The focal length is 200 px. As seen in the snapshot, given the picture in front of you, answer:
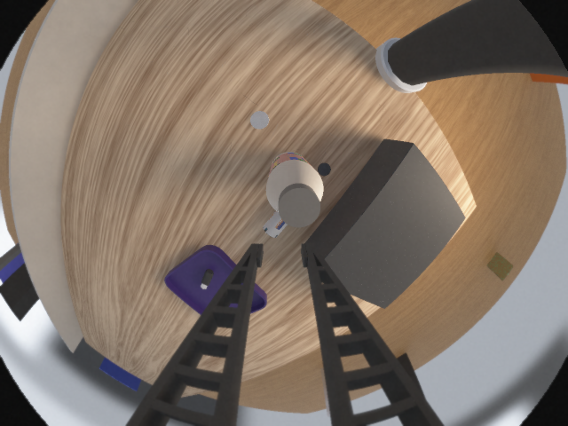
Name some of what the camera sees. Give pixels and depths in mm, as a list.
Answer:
- coin (324, 169): 270 mm
- plug (207, 278): 325 mm
- bottle (295, 196): 135 mm
- box (388, 224): 224 mm
- battery (274, 225): 277 mm

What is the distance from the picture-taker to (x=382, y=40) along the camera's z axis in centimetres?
67.0

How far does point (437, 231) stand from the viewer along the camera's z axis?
23.1 cm

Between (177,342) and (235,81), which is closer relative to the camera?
(235,81)

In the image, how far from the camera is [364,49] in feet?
0.66

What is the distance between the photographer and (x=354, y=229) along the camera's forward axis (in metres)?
0.23

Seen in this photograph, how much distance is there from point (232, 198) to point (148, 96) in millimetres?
217

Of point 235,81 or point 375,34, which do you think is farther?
point 375,34

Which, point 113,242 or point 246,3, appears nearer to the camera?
point 246,3

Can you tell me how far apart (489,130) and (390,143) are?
1633 millimetres

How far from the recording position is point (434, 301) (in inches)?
57.67

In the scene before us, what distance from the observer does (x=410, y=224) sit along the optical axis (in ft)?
0.74

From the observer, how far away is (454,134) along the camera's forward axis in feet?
2.82

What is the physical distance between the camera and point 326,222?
0.951ft

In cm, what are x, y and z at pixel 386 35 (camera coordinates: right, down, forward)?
(55.5, -96.4, 65.2)

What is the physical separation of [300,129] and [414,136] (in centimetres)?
18.5

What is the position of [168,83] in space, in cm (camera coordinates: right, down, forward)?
(-17.1, -19.1, 21.3)

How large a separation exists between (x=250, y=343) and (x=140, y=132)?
0.53 m
